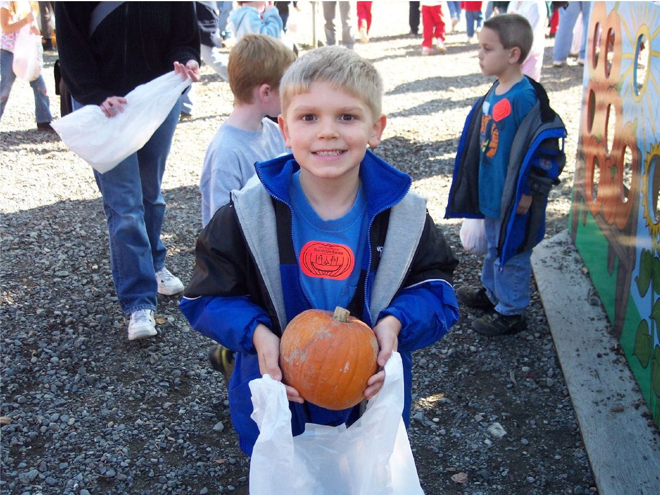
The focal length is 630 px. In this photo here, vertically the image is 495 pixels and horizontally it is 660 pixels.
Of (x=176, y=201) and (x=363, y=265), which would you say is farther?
(x=176, y=201)

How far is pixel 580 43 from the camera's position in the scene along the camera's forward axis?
12.5m

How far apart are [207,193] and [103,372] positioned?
1.45m

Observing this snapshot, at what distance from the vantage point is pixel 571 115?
30.1 ft

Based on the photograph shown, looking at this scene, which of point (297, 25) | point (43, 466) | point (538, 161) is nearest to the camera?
point (43, 466)

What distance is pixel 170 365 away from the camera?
3869mm

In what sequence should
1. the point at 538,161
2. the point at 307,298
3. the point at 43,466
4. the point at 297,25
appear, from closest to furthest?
the point at 307,298, the point at 43,466, the point at 538,161, the point at 297,25

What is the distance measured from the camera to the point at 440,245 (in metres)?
2.16

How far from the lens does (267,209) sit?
2.03 m

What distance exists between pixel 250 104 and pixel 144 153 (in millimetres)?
1209

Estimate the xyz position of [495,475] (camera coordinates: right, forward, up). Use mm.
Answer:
(795, 3029, -1097)

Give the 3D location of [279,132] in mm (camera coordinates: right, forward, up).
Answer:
(-268, 3316, 605)

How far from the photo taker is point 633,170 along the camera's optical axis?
3678mm

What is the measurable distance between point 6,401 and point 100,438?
0.69 m

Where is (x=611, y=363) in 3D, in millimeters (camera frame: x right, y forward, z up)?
(1681, 3758, -692)

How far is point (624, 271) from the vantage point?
3787 mm

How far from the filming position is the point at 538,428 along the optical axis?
334cm

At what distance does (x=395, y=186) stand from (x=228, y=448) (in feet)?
5.93

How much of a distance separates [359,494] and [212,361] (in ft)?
4.67

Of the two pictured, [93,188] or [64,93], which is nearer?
[64,93]

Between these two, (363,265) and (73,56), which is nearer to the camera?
(363,265)

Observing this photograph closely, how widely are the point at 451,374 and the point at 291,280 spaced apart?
2109 millimetres

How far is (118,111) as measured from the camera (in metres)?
3.63
